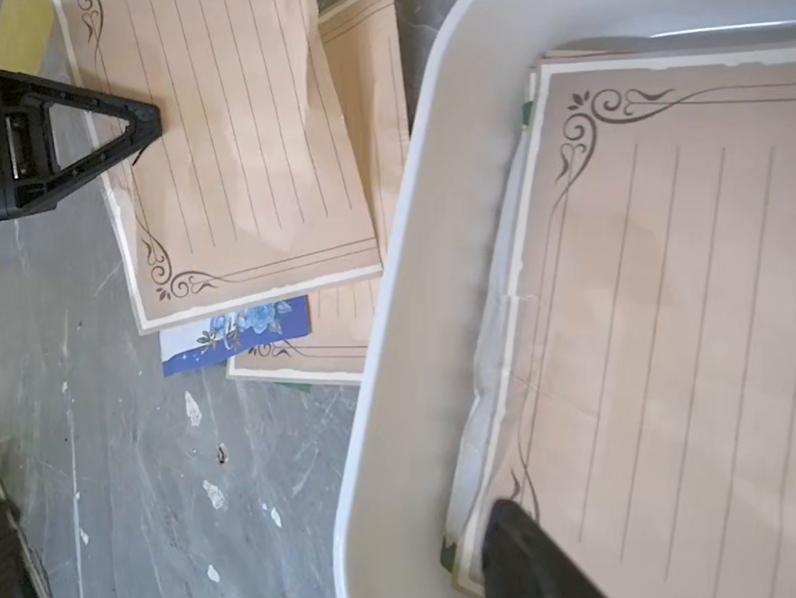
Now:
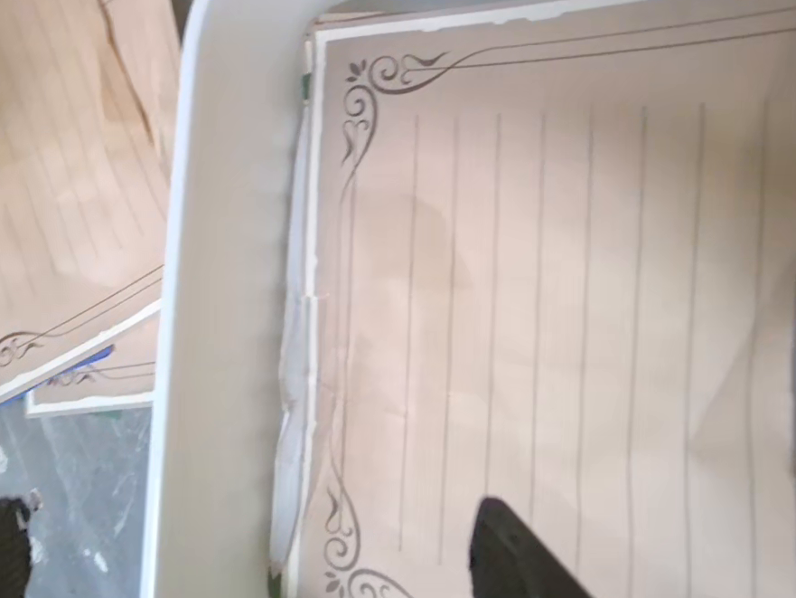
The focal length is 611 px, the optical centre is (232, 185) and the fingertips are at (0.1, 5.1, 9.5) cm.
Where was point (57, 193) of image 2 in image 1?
[244, 157]
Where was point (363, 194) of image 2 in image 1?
[575, 209]
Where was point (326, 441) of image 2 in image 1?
[514, 427]
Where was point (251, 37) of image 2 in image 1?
[481, 67]
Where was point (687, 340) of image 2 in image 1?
out of view
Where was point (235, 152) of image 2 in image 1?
[455, 165]
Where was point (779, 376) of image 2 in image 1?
out of view
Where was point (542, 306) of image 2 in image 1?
[755, 327]
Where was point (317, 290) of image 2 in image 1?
[519, 292]
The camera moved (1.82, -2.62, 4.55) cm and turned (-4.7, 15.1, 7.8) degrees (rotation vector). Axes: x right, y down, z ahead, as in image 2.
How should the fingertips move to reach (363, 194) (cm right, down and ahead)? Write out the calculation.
Same point in image 1: (575, 209)
Lens distortion: small
With the camera's turn undone = (575, 209) rotated by (4.7, -15.1, -7.8) degrees = (385, 127)
Disparity in y = 127 - 194 = -67 px
Pixels from centre = 127 - 185 = -58 px
Depth = (focal length · move down - pixels from centre · move ahead) / disparity = (611 · (-2.62) - (-58) · 4.55) / (-67) = (-1600.82 - (-263.9)) / (-67) = -1336.92 / (-67) = 20.0 cm
Right of the camera = (x - centre x) · depth / focal length = (363 - 232) · 20.0 / 611 = 4.3 cm
Down from the camera = (y - centre y) · depth / focal length = (194 - 185) · 20.0 / 611 = 0.3 cm
Offset = (right, down, depth) - fingertips = (4.3, 0.3, 20.0) - (0.1, 5.1, 9.5) = (4.2, -4.8, 10.5) cm
Between the fingers? no
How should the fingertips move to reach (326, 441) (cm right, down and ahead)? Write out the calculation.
Same point in image 1: (514, 427)
Lens distortion: small
With the camera's turn undone = (514, 427) rotated by (4.7, -15.1, -7.8) degrees = (355, 328)
Disparity in y = 328 - 441 = -113 px
Pixels from centre = 328 - 185 = 143 px
Depth = (focal length · move down - pixels from centre · move ahead) / disparity = (611 · (-2.62) - 143 · 4.55) / (-113) = (-1600.82 - 650.65) / (-113) = -2251.47 / (-113) = 19.9 cm
Right of the camera ≈ 3.1 cm
Down from the camera ≈ 7.7 cm
Offset = (right, down, depth) - fingertips = (3.1, 7.7, 19.9) - (0.1, 5.1, 9.5) = (3.0, 2.6, 10.4) cm
Between the fingers? no
